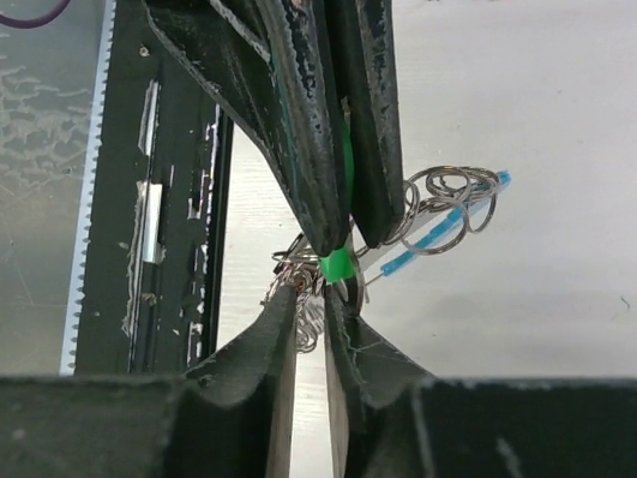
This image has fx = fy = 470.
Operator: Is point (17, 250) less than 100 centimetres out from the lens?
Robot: yes
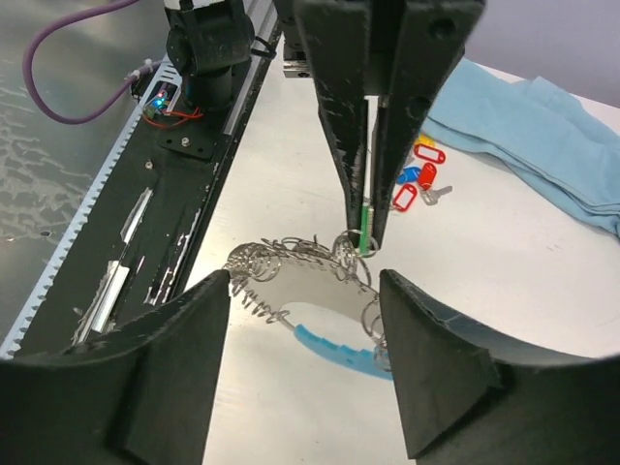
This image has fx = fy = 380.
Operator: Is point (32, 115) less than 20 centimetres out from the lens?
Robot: no
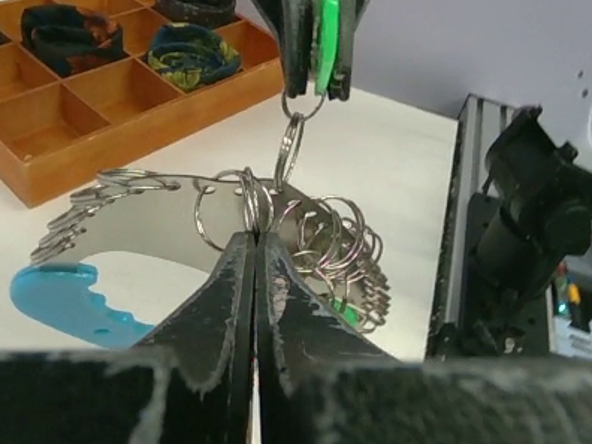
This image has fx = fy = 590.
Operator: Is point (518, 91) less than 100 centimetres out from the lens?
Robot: yes
